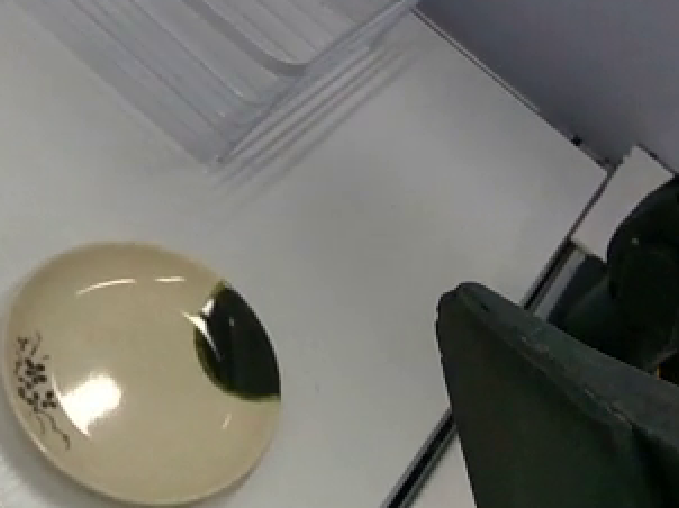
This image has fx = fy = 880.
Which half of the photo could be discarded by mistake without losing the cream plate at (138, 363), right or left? Right.
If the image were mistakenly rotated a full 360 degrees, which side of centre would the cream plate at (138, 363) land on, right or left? Left.
